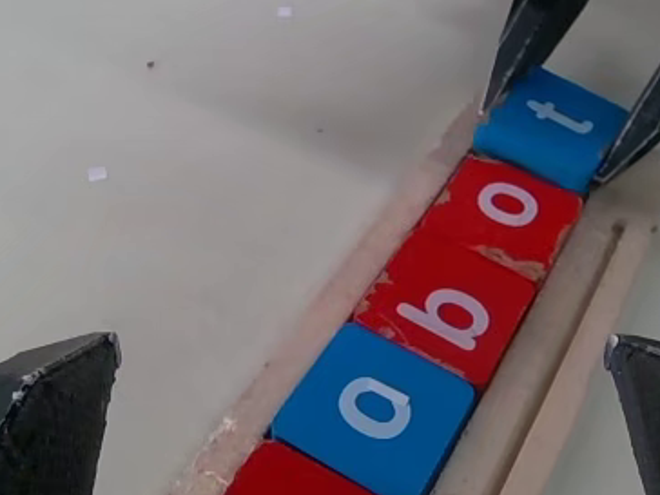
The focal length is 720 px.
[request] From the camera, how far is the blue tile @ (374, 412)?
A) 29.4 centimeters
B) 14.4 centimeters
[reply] B
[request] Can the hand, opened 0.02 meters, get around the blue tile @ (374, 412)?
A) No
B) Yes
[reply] A
